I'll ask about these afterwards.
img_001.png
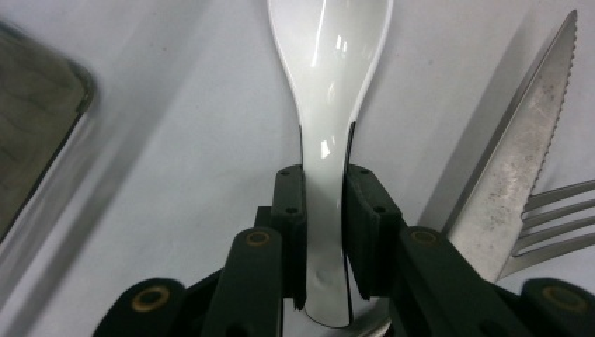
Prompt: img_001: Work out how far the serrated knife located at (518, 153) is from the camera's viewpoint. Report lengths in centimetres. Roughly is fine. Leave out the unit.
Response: 10

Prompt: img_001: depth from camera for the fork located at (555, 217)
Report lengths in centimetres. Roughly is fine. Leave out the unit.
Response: 11

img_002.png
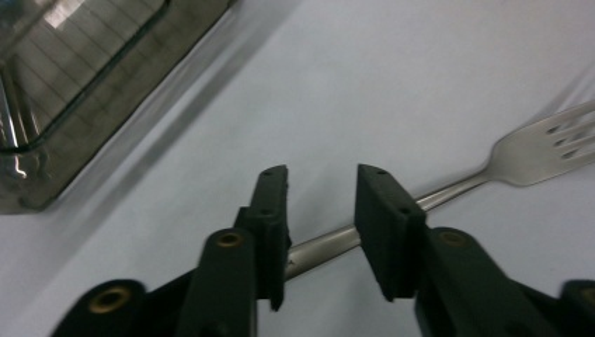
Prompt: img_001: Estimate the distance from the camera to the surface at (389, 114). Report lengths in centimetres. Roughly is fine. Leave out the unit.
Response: 11

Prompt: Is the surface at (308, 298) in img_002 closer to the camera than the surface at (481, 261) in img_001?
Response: no

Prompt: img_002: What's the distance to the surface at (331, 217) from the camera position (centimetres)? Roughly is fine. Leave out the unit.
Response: 13

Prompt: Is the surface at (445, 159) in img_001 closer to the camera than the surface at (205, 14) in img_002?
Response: yes

